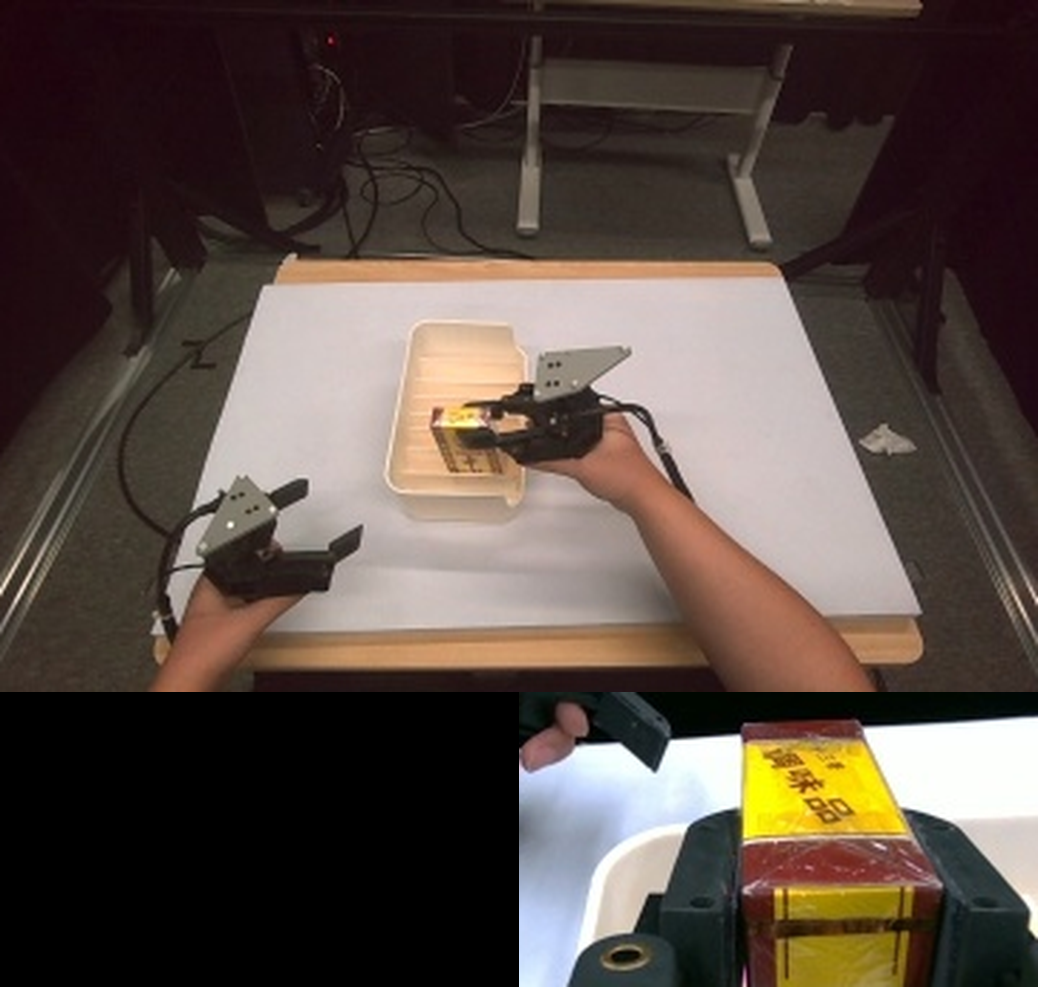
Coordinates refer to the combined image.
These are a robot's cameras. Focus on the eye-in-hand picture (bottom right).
If I'm looking through this camera, how far away is pixel (x=546, y=704) (cm)? Roughly is fine. Write numbers in words.

Twenty-eight centimetres.

If I'm looking through this camera, how far away is pixel (x=663, y=777) (cm)? Roughly is fine. Write numbers in words.

Forty centimetres.

If I'm looking through this camera, how far away is pixel (x=753, y=772) (cm)? Roughly is fine. Write numbers in words.

Eleven centimetres.

If I'm looking through this camera, how far away is pixel (x=652, y=963) (cm)? Roughly is fine. Write numbers in words.

Seven centimetres.

If I'm looking through this camera, how far away is pixel (x=590, y=976) (cm)? Roughly is fine. Write numbers in words.

Seven centimetres.

